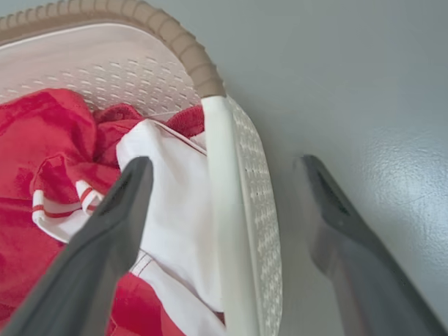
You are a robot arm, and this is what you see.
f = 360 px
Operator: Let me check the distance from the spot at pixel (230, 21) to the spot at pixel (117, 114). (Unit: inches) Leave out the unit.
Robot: 4.3
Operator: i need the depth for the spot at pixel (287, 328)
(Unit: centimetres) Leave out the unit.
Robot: 24.2
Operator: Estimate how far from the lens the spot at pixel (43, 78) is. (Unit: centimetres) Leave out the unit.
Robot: 21.0
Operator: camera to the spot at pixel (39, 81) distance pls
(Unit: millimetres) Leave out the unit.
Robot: 213
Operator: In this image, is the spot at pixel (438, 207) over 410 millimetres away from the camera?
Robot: No.
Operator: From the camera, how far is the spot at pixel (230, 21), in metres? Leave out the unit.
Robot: 0.262
